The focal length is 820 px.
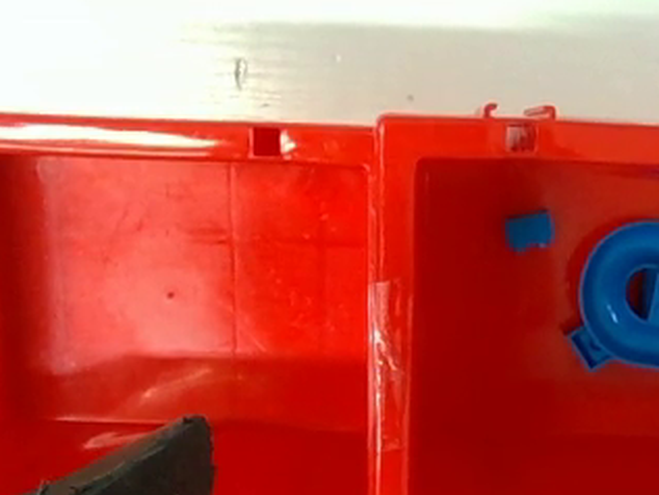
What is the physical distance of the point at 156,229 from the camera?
300 mm

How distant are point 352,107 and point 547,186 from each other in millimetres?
71

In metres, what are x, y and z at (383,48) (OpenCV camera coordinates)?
(0.019, -0.065, 0.279)

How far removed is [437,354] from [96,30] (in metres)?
0.16

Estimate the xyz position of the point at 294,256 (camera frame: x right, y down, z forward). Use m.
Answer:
(-0.012, 0.004, 0.292)

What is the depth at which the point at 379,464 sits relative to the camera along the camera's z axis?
21.2cm

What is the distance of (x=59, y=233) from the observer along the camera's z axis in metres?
0.31

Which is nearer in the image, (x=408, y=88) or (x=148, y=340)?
(x=408, y=88)

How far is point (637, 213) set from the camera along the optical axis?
0.27 m

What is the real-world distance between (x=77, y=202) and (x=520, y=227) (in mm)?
153

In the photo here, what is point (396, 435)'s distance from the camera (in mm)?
210

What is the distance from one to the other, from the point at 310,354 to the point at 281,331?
1.3 centimetres

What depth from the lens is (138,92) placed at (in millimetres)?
295

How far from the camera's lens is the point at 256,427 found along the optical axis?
0.30 metres

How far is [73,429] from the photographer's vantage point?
0.31 m

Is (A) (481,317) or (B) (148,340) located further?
(B) (148,340)

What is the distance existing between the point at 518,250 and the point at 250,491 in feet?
0.38

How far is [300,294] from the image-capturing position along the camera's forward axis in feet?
0.96

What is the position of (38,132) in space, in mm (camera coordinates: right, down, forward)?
(-70, -28, 219)

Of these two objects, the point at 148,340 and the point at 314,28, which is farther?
the point at 148,340

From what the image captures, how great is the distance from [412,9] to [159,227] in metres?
0.11
